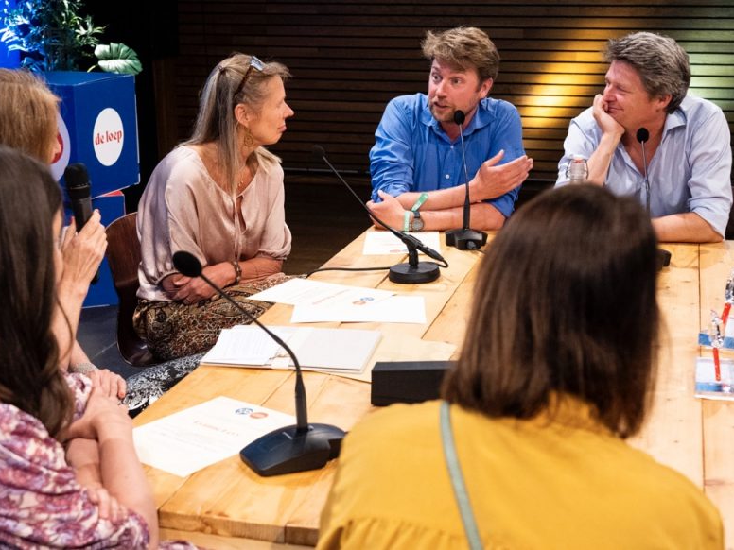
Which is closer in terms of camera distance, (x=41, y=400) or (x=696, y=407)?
(x=41, y=400)

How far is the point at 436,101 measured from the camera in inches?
149

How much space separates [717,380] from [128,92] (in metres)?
4.26

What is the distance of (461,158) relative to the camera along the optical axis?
386 centimetres

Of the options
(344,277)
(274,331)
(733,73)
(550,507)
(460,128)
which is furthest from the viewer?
(733,73)

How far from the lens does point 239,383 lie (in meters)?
2.12

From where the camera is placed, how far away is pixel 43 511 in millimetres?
1366

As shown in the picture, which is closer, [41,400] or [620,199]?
[620,199]

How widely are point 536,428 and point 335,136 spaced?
723 centimetres

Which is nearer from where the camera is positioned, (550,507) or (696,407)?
(550,507)

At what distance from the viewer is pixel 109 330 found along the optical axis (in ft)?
16.2

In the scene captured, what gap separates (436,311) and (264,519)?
1115 millimetres

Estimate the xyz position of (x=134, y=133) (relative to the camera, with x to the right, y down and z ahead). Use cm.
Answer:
(-131, -80, 571)

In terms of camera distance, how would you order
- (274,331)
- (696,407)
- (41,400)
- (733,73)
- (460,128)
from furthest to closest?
1. (733,73)
2. (460,128)
3. (274,331)
4. (696,407)
5. (41,400)

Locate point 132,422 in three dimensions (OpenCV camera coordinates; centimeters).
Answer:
(-45, 28, 194)

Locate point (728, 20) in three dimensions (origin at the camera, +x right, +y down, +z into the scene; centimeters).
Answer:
(263, -186, 726)

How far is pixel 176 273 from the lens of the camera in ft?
10.3

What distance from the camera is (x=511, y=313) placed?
1.10m

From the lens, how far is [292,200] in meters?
7.63

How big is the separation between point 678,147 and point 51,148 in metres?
2.12

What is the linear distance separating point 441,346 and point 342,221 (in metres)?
4.75

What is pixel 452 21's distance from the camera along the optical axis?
7714 mm

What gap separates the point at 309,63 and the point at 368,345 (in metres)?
6.08
